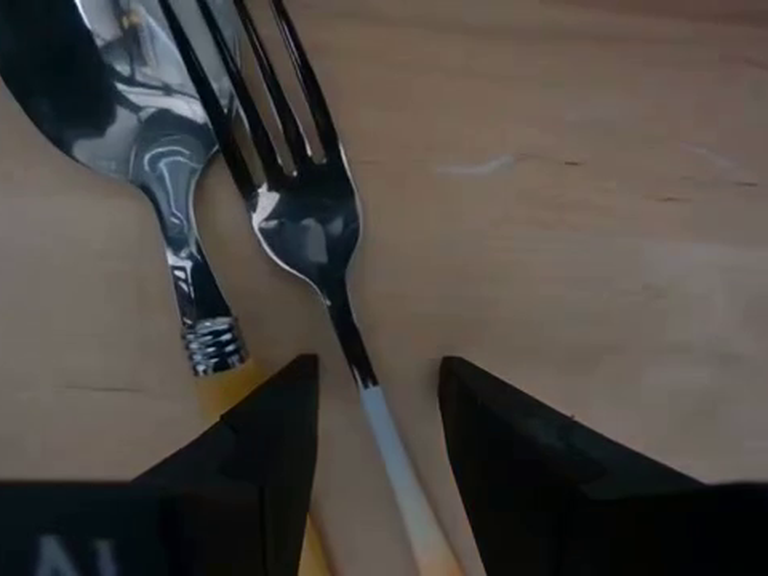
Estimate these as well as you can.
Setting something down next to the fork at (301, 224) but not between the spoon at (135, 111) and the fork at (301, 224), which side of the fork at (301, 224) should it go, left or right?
right
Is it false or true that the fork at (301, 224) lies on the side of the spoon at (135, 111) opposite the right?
false
